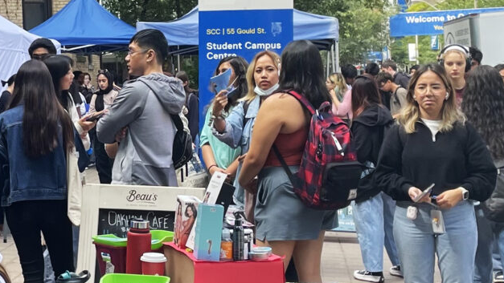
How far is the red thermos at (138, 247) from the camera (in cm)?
409.4
